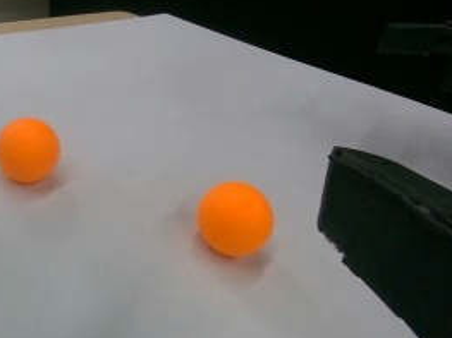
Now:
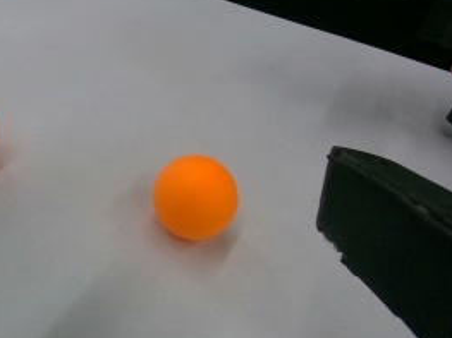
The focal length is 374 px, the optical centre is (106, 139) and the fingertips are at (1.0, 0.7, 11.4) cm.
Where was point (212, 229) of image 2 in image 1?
[250, 246]
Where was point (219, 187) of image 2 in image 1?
[257, 210]
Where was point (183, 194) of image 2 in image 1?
[225, 213]
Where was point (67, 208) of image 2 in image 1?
[119, 223]
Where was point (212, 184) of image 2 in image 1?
[250, 207]
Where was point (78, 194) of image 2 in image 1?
[128, 212]
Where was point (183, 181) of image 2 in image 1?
[224, 202]
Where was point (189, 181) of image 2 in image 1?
[230, 203]
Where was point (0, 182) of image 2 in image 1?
[60, 199]
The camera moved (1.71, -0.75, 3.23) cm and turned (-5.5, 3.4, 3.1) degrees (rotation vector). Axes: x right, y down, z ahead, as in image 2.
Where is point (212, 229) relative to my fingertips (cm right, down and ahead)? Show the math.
Same point in image 1: (250, 246)
Lens distortion: small
Corrected for the turn = (250, 246) rotated by (5.5, -3.4, -3.1) degrees = (227, 199)
Parallax in y = 199 - 229 = -30 px
Pixels from centre = 199 - 139 = 60 px
Depth = (focal length * move down - pixels from centre * move ahead) / parallax = (374 * (-0.75) - 60 * 3.23) / (-30) = (-280.5 - 193.8) / (-30) = -474.3 / (-30) = 15.8 cm
Right of the camera = (x - centre x) * depth / focal length = (212 - 106) * 15.8 / 374 = 4.5 cm
Down from the camera = (y - centre y) * depth / focal length = (229 - 139) * 15.8 / 374 = 3.8 cm
From the fingertips = (right, down, depth) - fingertips = (4.5, 3.8, 15.8) - (1.0, 0.7, 11.4) = (3.5, 3.1, 4.4) cm
If I closed now, would that point be between the fingertips? no
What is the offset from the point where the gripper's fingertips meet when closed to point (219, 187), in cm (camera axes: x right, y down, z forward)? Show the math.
Same point in image 1: (257, 210)
Lens distortion: small
Corrected for the turn = (257, 210) rotated by (5.5, -3.4, -3.1) degrees = (233, 165)
Parallax in y = 165 - 187 = -22 px
Pixels from centre = 165 - 139 = 26 px
Depth = (focal length * move down - pixels from centre * move ahead) / parallax = (374 * (-0.75) - 26 * 3.23) / (-22) = (-280.5 - 83.98) / (-22) = -364.48 / (-22) = 16.6 cm
Right of the camera = (x - centre x) * depth / focal length = (219 - 106) * 16.6 / 374 = 5.0 cm
Down from the camera = (y - centre y) * depth / focal length = (187 - 139) * 16.6 / 374 = 2.1 cm
From the fingertips = (right, down, depth) - fingertips = (5.0, 2.1, 16.6) - (1.0, 0.7, 11.4) = (4.0, 1.4, 5.2) cm
If I closed now, would that point be between the fingertips? no
